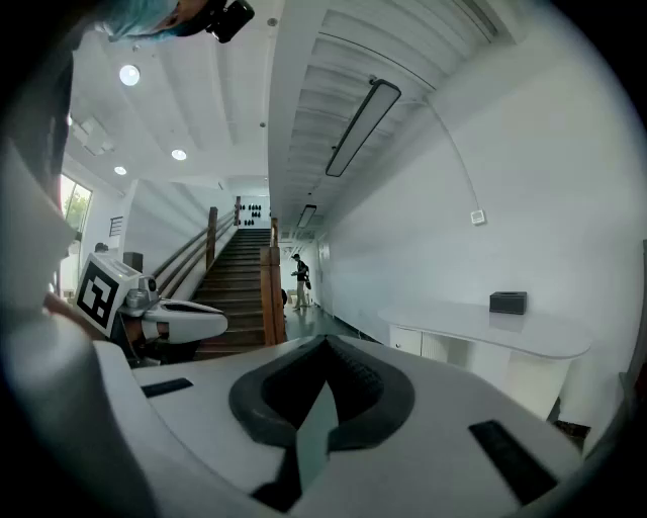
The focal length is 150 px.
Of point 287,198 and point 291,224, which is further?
point 291,224

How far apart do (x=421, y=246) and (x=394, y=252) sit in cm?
37.0

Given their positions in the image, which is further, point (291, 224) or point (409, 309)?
point (291, 224)

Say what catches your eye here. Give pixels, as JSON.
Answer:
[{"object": "desk", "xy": [484, 327]}]

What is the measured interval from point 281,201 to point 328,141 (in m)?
1.447

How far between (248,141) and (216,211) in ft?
5.775

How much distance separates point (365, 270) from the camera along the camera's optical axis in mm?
2267

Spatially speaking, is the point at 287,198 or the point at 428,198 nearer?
the point at 428,198

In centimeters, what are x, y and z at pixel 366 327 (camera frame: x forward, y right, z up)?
(224.9, 63.7, -106.7)

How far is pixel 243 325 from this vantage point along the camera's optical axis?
174.5 centimetres

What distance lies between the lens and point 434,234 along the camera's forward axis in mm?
1152

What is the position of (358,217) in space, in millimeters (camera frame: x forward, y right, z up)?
(2389, 523, 688)

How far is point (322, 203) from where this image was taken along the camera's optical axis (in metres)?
3.334

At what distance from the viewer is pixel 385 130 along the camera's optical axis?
1.415m

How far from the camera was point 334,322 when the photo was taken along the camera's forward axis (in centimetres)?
337.8

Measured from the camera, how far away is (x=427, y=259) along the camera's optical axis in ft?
4.057

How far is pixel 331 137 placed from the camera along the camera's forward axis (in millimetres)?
1555

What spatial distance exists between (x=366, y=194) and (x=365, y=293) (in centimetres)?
149.6
